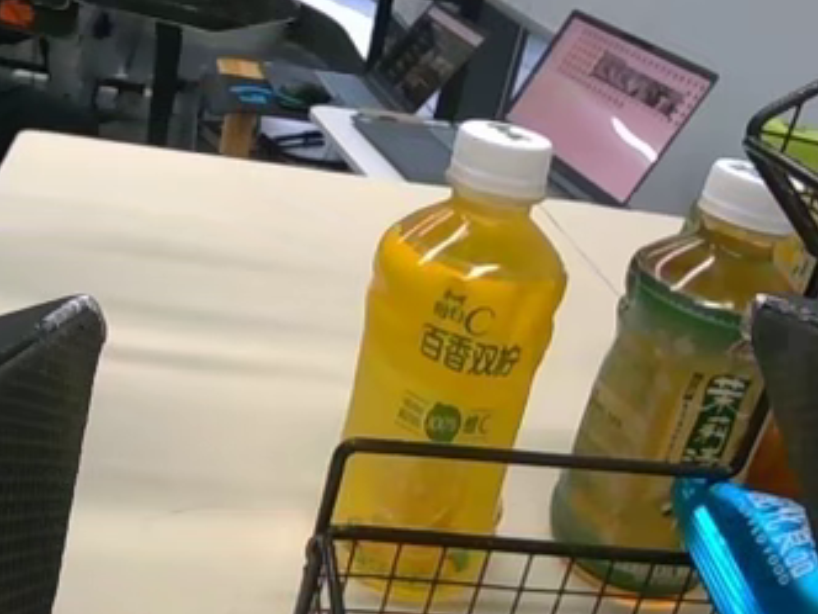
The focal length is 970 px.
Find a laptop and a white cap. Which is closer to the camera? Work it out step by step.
Laptop: at (604, 94), depth ≈ 132.2 cm
White cap: at (498, 159), depth ≈ 29.6 cm
Comparison: 29.6 < 132.2
Closer: white cap
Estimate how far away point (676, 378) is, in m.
0.325
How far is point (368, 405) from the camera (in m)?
0.328
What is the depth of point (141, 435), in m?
0.384
